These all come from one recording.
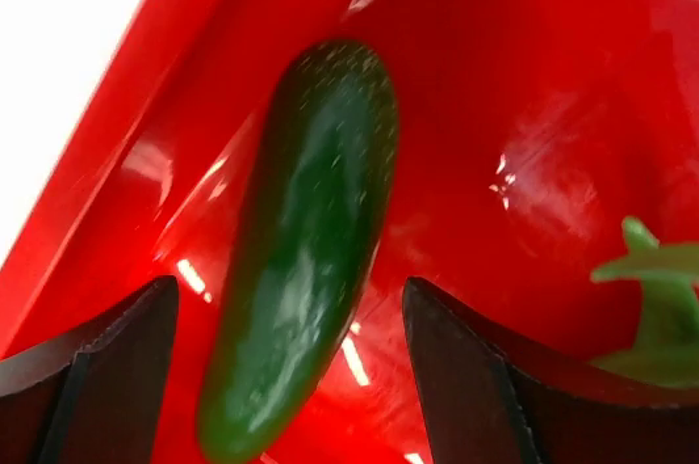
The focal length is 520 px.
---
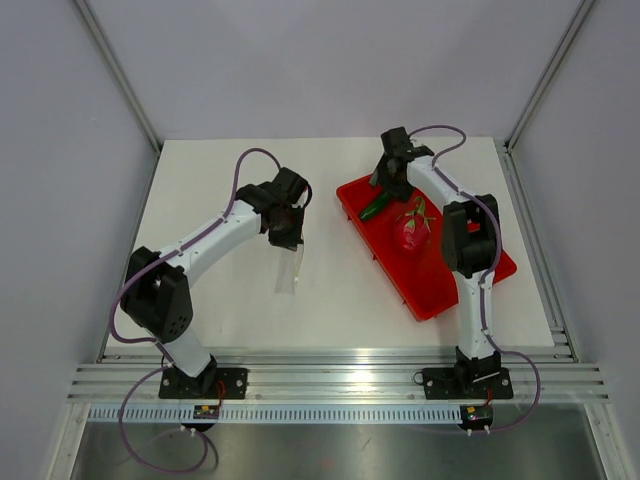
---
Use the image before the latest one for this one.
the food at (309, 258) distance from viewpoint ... 148mm
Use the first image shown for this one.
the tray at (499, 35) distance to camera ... 150mm
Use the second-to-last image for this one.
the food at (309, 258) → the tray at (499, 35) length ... 87mm
